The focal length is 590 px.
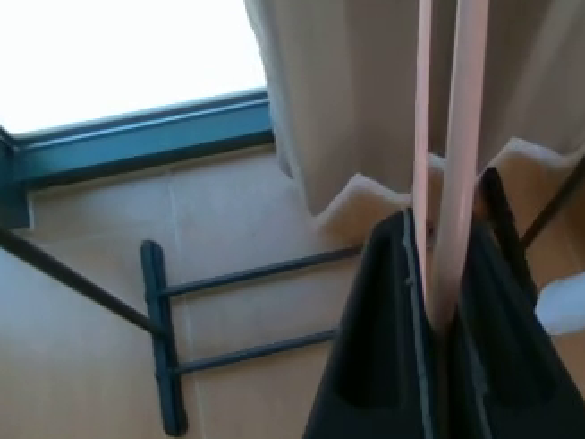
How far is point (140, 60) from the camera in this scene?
120.9cm

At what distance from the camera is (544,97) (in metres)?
1.047

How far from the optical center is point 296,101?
88.4cm

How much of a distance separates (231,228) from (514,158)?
64.4cm

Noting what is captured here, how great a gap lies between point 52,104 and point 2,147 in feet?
0.487

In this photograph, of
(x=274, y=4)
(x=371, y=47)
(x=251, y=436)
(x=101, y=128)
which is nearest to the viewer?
(x=274, y=4)

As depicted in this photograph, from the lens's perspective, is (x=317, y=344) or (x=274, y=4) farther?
(x=317, y=344)

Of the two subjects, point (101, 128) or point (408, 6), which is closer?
point (408, 6)

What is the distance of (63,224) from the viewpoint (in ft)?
4.410

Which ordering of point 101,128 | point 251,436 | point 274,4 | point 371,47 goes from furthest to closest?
point 101,128, point 251,436, point 371,47, point 274,4

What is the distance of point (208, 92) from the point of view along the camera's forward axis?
1333mm

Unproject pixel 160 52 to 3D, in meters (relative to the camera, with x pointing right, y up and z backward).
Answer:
(-0.247, 0.318, -1.193)

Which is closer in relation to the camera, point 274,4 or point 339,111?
point 274,4

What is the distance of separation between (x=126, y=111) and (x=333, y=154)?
518 mm

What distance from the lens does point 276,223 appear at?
1.281m

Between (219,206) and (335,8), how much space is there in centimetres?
61.2

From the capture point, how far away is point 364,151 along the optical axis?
1.136 metres

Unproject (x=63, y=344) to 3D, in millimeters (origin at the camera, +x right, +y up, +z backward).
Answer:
(-454, -255, -1238)

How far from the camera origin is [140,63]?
1220 mm

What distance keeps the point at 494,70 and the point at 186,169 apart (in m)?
0.729

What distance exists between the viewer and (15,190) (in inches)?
52.77

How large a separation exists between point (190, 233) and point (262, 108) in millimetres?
319

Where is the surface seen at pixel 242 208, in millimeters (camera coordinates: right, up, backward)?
(-103, 22, -1306)
